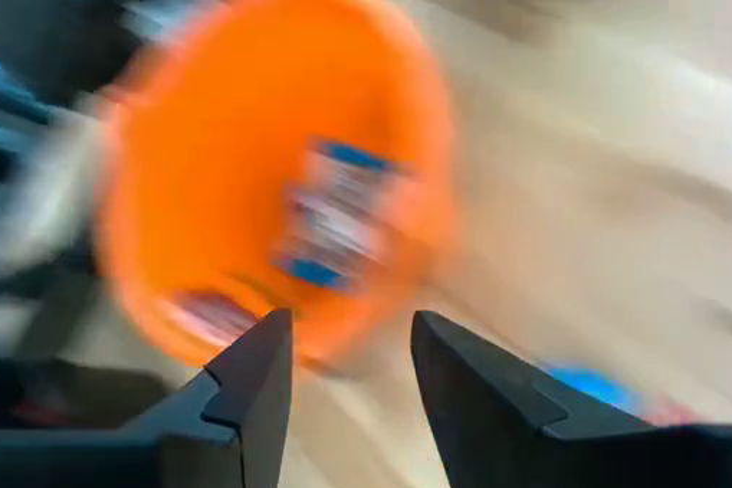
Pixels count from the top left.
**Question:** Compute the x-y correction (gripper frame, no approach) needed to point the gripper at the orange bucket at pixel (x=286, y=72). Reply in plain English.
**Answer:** The gripper is lined up with the orange bucket at pixel (x=286, y=72) once it moves 2.9 centimeters to the left and 6.0 centimeters up.

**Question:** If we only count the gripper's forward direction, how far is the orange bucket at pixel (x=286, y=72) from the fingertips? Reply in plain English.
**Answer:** The remaining forward travel before the fingers are even with the orange bucket at pixel (x=286, y=72) is 16.0 centimeters.

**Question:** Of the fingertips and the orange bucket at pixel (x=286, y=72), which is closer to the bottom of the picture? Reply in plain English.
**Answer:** The fingertips are closer to the bottom edge than the orange bucket at pixel (x=286, y=72).

